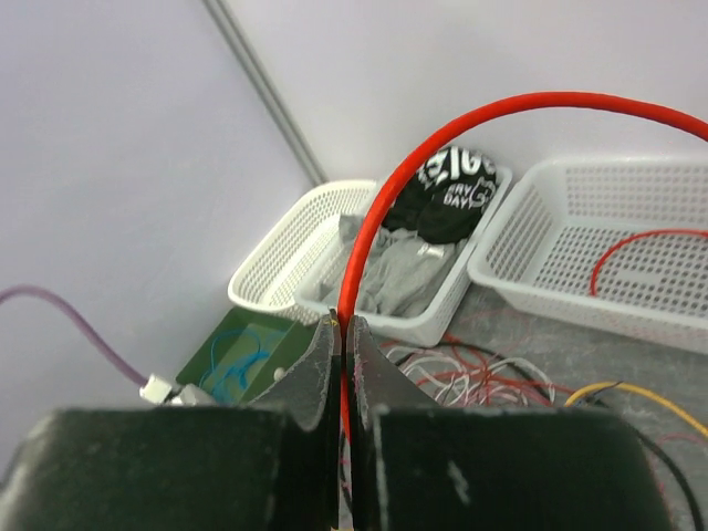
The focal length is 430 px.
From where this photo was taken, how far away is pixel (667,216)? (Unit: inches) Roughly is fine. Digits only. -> 23
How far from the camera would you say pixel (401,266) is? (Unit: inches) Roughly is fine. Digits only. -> 26
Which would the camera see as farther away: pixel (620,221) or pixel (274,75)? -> pixel (274,75)
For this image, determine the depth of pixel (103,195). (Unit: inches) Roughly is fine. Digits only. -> 27
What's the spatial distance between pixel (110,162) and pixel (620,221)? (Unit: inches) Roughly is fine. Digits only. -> 32
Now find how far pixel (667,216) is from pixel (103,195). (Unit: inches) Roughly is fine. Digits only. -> 33
